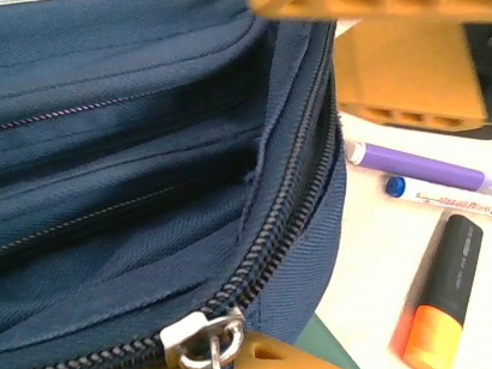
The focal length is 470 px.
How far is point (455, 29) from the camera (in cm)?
16.0
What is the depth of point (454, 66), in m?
0.16
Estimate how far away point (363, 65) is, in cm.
17.0
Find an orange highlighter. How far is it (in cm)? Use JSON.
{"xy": [439, 316], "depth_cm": 25.8}
